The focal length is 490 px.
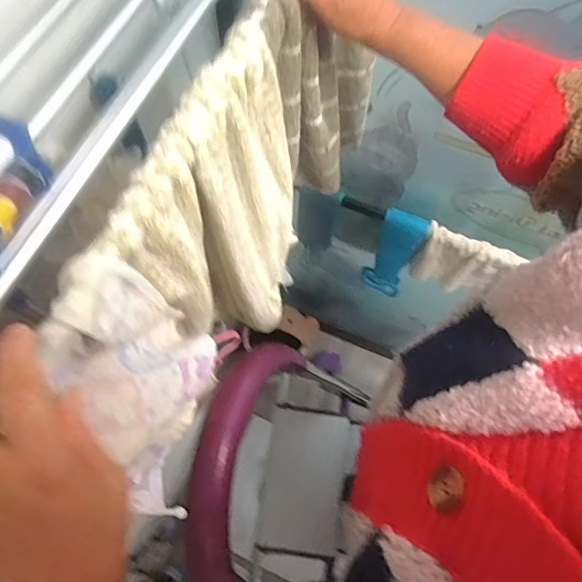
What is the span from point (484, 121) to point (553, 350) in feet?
0.75

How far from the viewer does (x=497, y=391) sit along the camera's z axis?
0.873ft

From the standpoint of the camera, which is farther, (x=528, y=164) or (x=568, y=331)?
(x=528, y=164)

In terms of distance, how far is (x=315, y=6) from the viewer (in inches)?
14.97

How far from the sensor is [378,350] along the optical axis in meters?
1.96

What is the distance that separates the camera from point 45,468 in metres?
0.21

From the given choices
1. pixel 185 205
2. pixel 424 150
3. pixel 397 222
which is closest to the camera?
pixel 185 205

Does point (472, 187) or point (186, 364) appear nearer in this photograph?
point (186, 364)

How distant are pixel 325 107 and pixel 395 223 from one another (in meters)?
0.48

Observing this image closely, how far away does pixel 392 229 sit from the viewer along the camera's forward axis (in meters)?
1.00

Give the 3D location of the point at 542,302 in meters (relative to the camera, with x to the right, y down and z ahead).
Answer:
(0.144, 0.006, 0.283)

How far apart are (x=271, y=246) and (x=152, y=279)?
21.9 cm

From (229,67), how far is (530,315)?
0.839 feet

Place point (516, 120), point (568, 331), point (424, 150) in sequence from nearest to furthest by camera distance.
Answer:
point (568, 331), point (516, 120), point (424, 150)

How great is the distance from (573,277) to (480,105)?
8.18 inches

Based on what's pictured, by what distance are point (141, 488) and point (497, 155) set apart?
416mm

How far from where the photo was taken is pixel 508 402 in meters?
0.26

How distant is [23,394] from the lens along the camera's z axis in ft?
0.72

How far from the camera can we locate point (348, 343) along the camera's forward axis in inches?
76.85

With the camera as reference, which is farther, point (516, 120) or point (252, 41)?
point (516, 120)

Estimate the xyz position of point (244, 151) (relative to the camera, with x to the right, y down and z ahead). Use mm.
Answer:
(-37, -112, 385)

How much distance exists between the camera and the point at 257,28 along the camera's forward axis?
35.2 centimetres

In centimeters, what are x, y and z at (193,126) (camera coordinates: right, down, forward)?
(-6.4, -10.9, 31.8)
